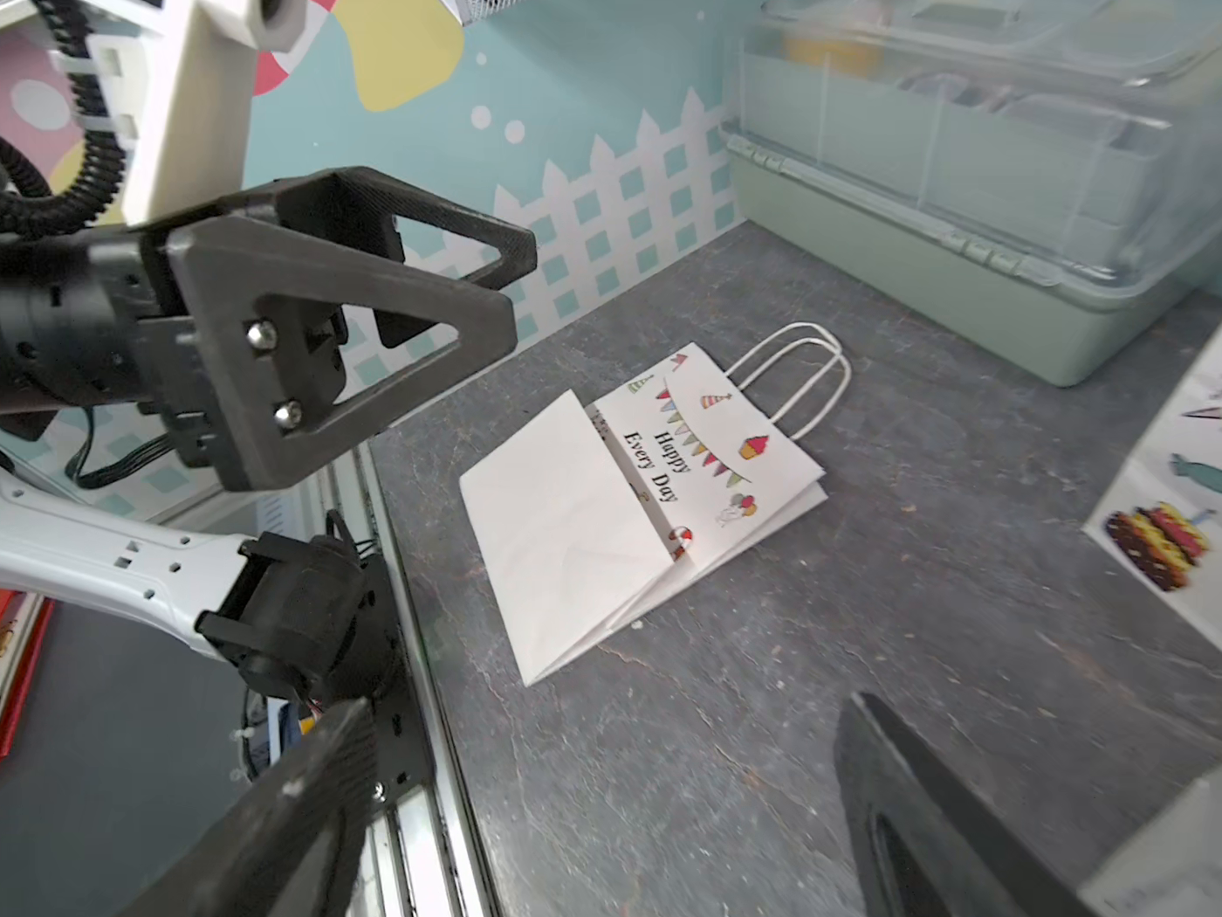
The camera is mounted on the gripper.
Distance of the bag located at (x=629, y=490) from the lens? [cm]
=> 47.8 centimeters
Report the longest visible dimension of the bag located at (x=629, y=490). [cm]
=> 37.7 centimeters
